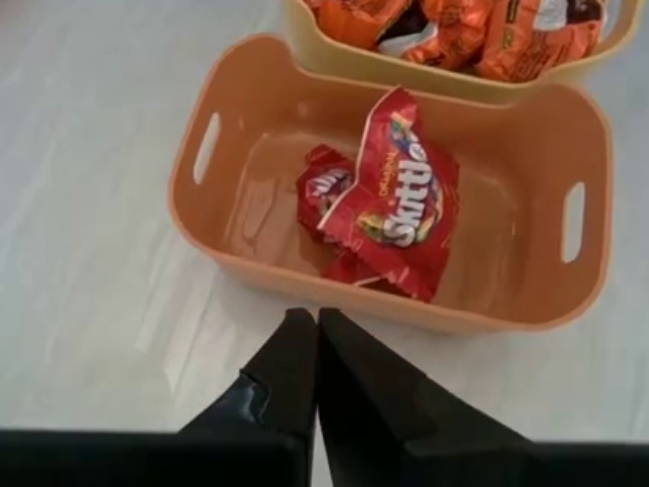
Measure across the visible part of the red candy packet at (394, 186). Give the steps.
Real span ≈ 4.6 cm
Endpoints: (356, 169), (456, 215)
Apparent span = sqrt((456 - 356)^2 + (215 - 169)^2) = 110 px
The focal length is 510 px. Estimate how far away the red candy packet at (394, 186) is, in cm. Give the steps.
Distance = focal length * real span / apparent span = 510 * 4.6 / 110 = 21.3 cm
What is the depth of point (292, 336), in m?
0.090
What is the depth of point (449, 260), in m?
0.231
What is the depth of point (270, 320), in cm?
23.1
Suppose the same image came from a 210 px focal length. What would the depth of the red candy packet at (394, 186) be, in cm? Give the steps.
Distance = focal length * real span / apparent span = 210 * 4.6 / 110 = 8.8 cm
